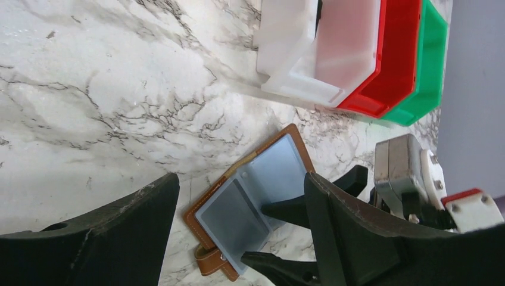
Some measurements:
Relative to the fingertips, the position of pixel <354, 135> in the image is higher.
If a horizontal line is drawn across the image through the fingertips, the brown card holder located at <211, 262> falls below it.
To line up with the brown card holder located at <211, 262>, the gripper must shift left.
